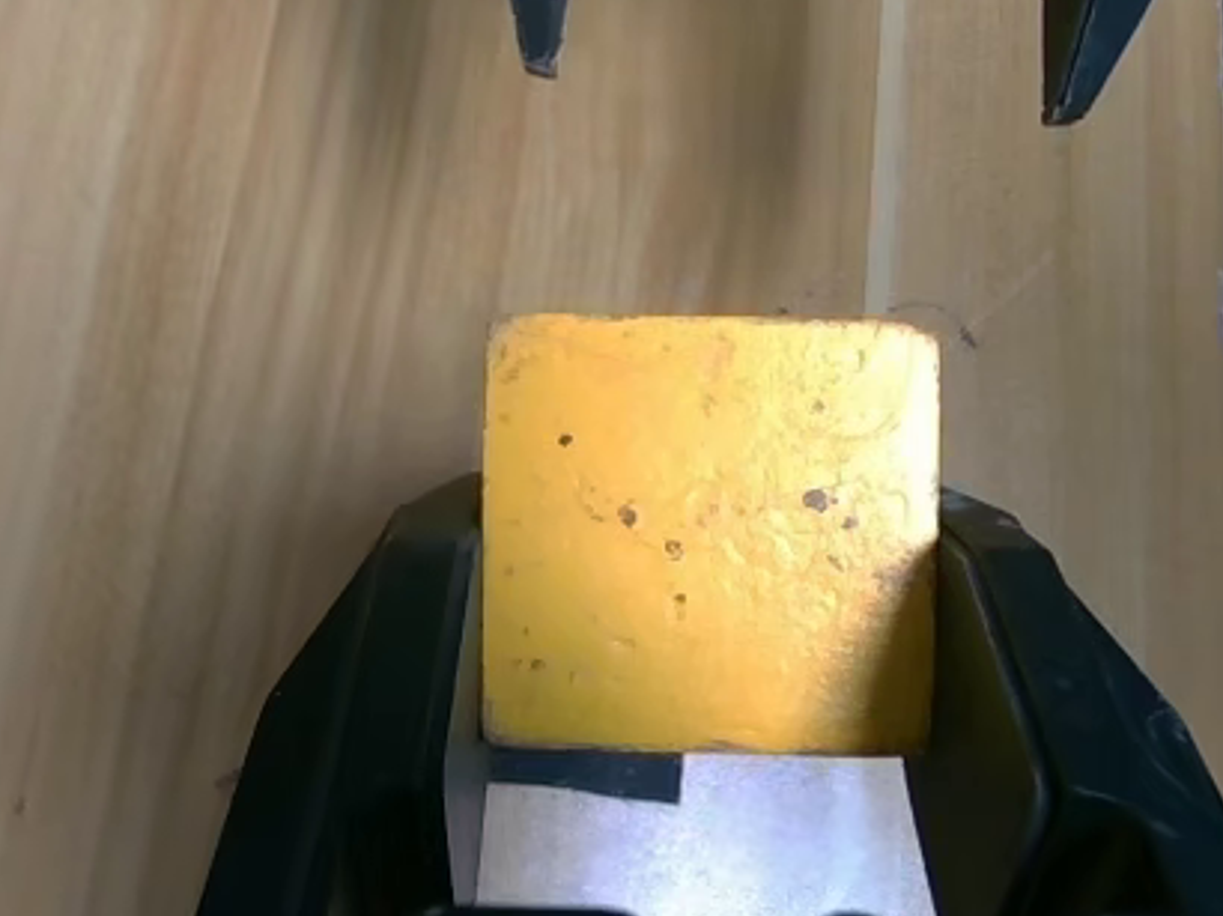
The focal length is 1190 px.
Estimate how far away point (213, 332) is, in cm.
24.3
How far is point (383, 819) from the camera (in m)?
0.08
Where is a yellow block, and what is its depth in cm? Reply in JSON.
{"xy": [711, 487], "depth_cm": 10.5}
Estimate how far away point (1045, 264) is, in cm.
27.4
